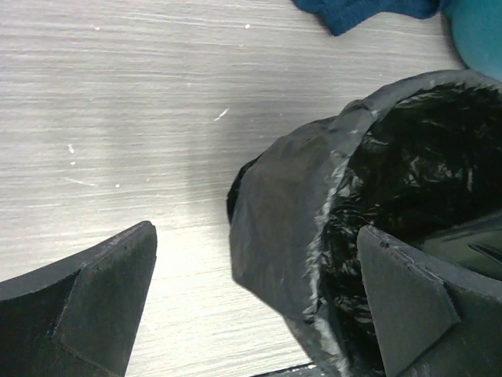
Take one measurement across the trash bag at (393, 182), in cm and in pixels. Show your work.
True span: about 21.3 cm
Edges: (277, 311), (487, 78)
Span in pixels = sqrt((487 - 277)^2 + (311 - 78)^2) = 314 px
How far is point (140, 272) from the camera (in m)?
0.13
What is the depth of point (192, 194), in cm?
44.7
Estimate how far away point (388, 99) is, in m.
0.21
